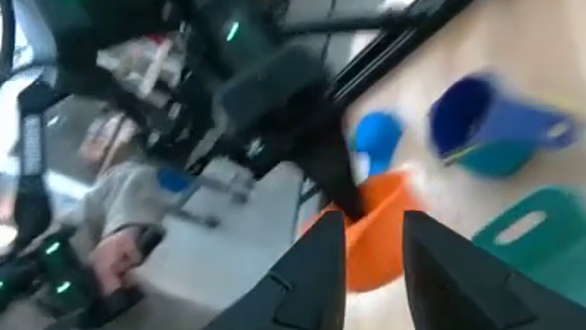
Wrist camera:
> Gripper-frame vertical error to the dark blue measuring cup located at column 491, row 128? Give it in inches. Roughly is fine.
2 down
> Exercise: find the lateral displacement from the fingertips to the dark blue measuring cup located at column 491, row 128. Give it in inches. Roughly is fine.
4 to the right
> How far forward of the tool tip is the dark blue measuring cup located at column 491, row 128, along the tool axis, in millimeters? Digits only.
244
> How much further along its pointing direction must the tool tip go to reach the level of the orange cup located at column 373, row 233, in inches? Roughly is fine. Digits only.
4
